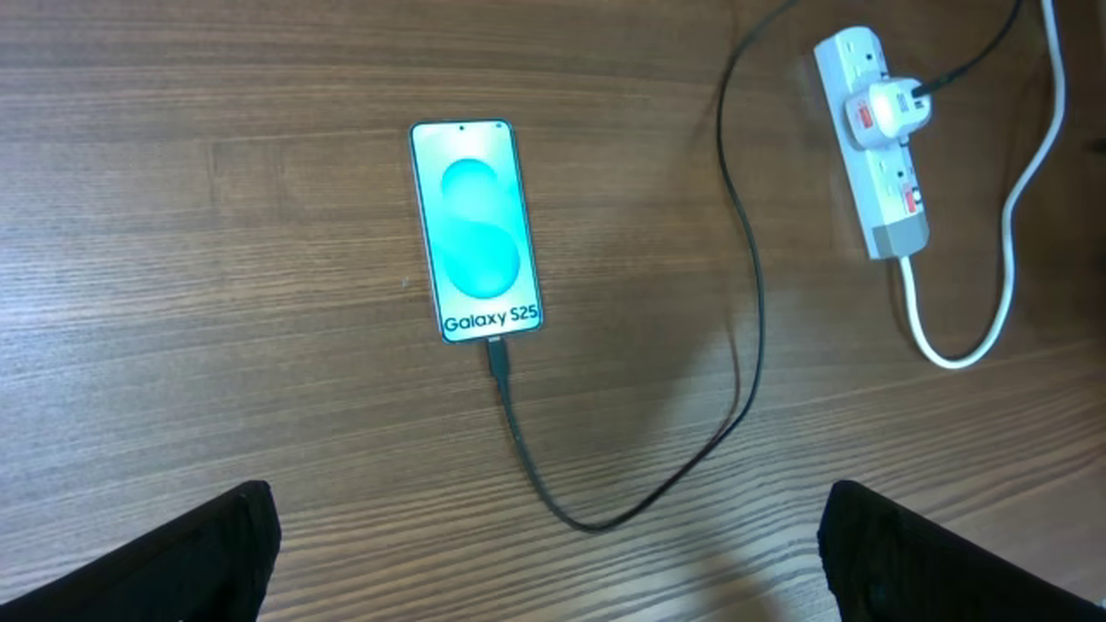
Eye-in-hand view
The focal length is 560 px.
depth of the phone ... 37.4cm
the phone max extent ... 14.4cm
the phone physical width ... 6.9cm
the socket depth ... 48.7cm
